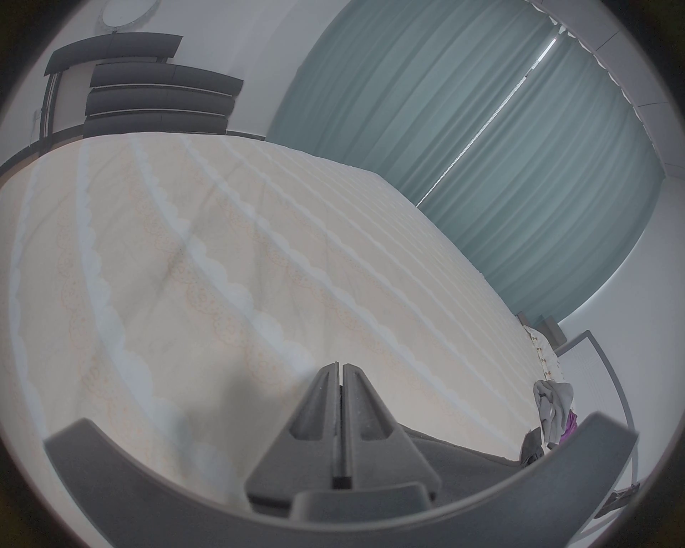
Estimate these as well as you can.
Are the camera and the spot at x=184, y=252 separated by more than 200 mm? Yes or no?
no
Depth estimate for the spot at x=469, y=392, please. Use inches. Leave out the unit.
7.3
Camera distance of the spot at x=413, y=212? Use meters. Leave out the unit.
0.797
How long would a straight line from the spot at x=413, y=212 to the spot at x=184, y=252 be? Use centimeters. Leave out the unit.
86.2
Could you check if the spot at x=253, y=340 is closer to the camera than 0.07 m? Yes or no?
no
